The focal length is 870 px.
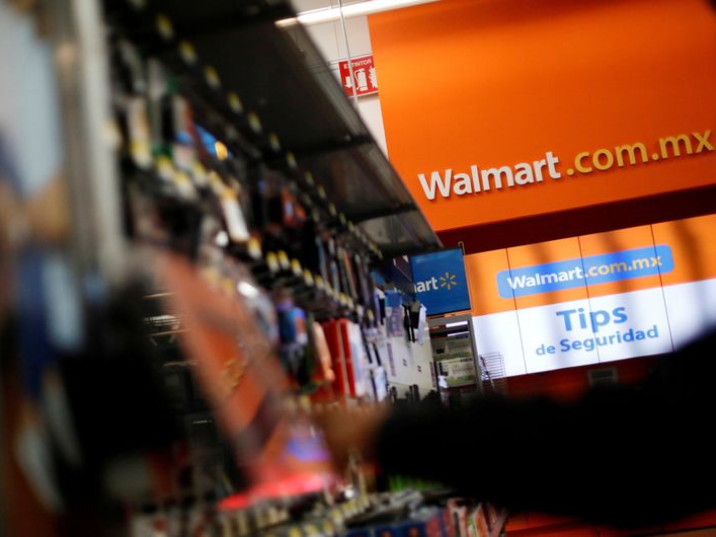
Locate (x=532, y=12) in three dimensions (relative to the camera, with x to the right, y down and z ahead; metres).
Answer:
(1.68, -2.47, 8.44)

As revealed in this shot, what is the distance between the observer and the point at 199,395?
2411 mm

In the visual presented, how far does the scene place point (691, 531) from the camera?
864 centimetres

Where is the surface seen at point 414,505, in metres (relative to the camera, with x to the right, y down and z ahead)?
(0.22, 0.91, 3.37)

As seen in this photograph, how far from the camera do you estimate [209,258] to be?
2054mm

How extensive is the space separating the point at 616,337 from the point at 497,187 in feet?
6.98

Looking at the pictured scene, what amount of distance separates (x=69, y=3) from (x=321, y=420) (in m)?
0.79

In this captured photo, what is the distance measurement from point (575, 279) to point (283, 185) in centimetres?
676

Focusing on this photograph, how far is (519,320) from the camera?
9.23 metres

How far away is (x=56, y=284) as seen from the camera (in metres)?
1.31

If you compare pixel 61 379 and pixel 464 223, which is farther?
pixel 464 223

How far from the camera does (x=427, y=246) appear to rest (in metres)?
5.96

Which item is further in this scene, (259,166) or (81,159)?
(259,166)

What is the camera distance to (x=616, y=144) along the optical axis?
820 cm

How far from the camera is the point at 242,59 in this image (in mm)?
2629

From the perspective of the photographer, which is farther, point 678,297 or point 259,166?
point 678,297

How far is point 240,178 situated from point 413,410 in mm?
1427

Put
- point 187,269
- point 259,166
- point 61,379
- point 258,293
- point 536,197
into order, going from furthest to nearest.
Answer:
1. point 536,197
2. point 259,166
3. point 258,293
4. point 187,269
5. point 61,379

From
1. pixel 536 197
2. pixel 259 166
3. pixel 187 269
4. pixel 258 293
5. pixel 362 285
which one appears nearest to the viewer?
pixel 187 269

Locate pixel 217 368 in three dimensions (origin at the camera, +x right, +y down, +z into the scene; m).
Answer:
(-0.22, 0.16, 1.36)

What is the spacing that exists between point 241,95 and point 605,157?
19.5 feet

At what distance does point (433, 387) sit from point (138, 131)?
4570 millimetres

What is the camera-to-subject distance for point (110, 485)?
1286 millimetres
